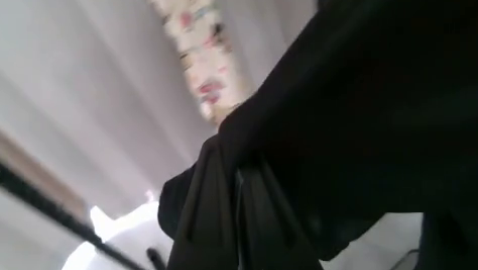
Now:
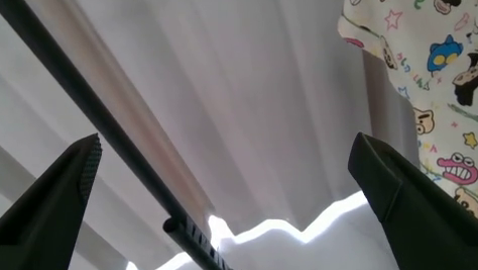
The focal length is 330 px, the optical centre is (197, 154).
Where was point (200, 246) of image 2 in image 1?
[34, 196]
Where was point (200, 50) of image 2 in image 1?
[19, 47]
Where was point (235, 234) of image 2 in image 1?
[114, 219]
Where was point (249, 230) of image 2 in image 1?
[126, 214]
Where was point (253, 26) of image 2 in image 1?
[64, 20]
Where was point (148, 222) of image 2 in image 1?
[20, 230]
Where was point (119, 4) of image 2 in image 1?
out of view
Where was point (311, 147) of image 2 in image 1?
[154, 121]
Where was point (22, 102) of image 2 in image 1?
out of view
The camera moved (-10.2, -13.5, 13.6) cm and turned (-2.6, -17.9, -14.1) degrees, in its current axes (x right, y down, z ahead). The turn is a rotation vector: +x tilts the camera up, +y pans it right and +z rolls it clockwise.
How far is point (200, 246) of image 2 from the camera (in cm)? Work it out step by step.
In image 1: (34, 196)
Lens distortion: small
Without the rotation = (34, 196) rotated by (2.6, 17.9, 14.1) degrees = (145, 153)
Shift in y = 153 - 246 = -93 px
Pixels from centre = 153 - 154 = -1 px
Depth = (focal length · move down - pixels from centre · move ahead) / shift = (330 · (-13.5) - (-1) · 13.6) / (-93) = (-4455 - (-13.6)) / (-93) = -4441.4 / (-93) = 47.8 cm
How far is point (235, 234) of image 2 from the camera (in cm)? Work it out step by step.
In image 1: (114, 219)
Lens distortion: small
Without the rotation = (114, 219) rotated by (2.6, 17.9, 14.1) degrees = (207, 193)
Shift in y = 193 - 234 = -41 px
Pixels from centre = 193 - 154 = 39 px
Depth = (focal length · move down - pixels from centre · move ahead) / shift = (330 · (-13.5) - 39 · 13.6) / (-41) = (-4455 - 530.4) / (-41) = -4985.4 / (-41) = 121.6 cm
